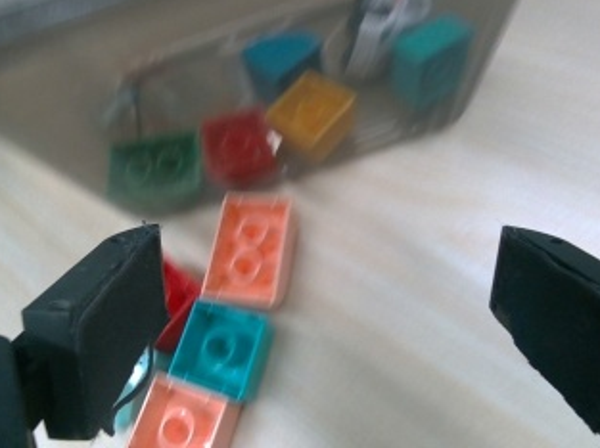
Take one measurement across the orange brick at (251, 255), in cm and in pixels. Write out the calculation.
True size ≈ 5.0 cm
Edge pixels: (241, 303), (265, 194)
Size in pixels = √((265 - 241)² + (303 - 194)²) = 112 px
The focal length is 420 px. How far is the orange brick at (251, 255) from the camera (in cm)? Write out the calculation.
Depth = focal length · true size / size in pixels = 420 · 5.0 / 112 = 18.8 cm
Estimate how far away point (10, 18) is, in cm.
9.4
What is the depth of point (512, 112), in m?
0.214
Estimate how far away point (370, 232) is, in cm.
19.8
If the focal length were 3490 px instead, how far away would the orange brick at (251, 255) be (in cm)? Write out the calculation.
Depth = focal length · true size / size in pixels = 3490 · 5.0 / 112 = 155.8 cm
